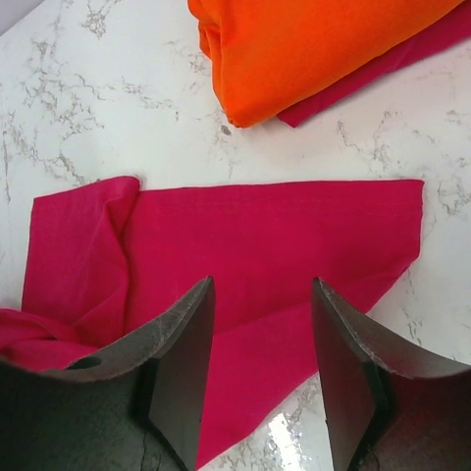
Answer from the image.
Should the robot shift its gripper right or left to make more space between the gripper and the folded orange t-shirt near [318, 44]?
Answer:
left
In the image, is the folded orange t-shirt near [318, 44] up or down from the crimson t-shirt near [248, 235]?
Answer:
up
gripper close to the crimson t-shirt near [248, 235]: should it move right or left to back off?
Answer:
right
